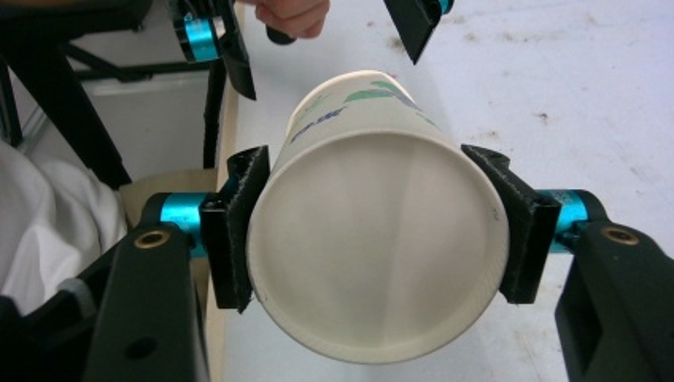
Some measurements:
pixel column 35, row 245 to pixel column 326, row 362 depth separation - 0.067 m.
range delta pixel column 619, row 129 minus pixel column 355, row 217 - 0.196 m.
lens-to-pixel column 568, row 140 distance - 0.270 m.
